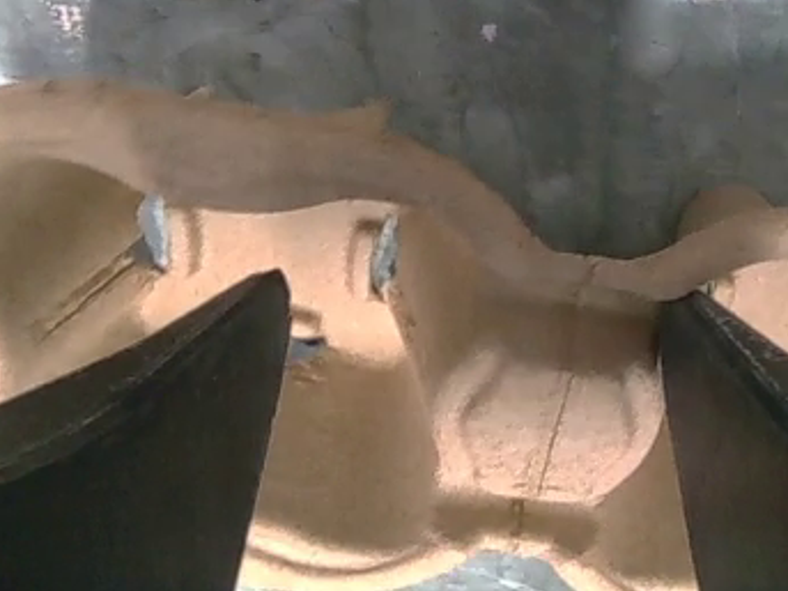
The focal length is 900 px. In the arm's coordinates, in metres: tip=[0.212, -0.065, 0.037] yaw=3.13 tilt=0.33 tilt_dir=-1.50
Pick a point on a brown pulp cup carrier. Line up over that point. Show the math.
Brown pulp cup carrier: pixel (474, 408)
Spot straight below the gripper: (473, 303)
Offset right in the picture ≈ 0.001 m
Offset up in the picture ≈ -0.012 m
Picture right, in the arm's axes = (cos(yaw), sin(yaw)) = (cos(3.13), sin(3.13)) = (-1.000, 0.012)
Picture up, in the arm's axes = (-sin(yaw), cos(yaw)) = (-0.012, -1.000)
Move = offset right × picture right + offset up × picture up = 0.001 × (-1.000, 0.012) + (-0.012) × (-0.012, -1.000) = (-0.001, 0.012) m
Goal = tip + move = (0.212, -0.065) + (-0.001, 0.012) = (0.211, -0.053) m
Length of the move = √((-0.001)² + 0.012²) = 0.012 m
Lined up to begin with (within 0.02 m)? 0.012 < 0.02, so yes
